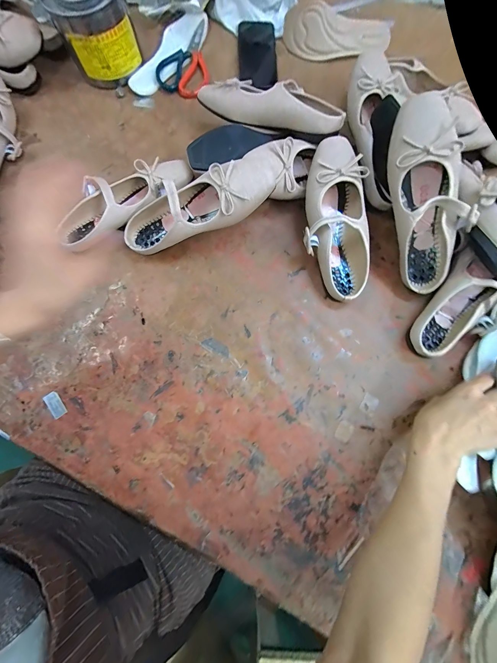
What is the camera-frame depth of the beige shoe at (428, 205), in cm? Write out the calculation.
Edge pixels: (416, 94), (439, 286)
True size across the view ≈ 26.4 cm
Size in pixels = sqrt((439 - 416)^2 + (286 - 94)^2) = 193 px
Focal length ≈ 260 px
Distance = focal length * true size / size in pixels = 260 * 26.4 / 193 = 35.6 cm
